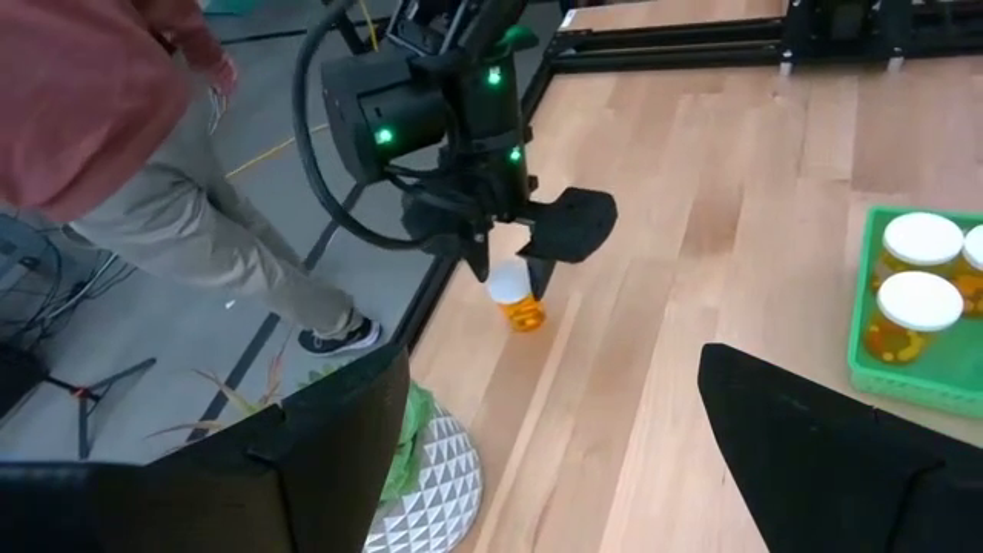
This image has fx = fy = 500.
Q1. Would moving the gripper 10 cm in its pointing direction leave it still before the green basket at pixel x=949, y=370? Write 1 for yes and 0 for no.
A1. 1

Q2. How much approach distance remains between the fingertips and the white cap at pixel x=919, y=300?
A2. 22 cm.

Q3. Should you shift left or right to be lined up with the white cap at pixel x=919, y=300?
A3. Right.

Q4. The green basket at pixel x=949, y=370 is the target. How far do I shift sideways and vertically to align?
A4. 33 cm to the right; 13 cm down.

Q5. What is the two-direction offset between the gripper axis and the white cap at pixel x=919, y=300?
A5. 28 cm to the right; 7 cm down.

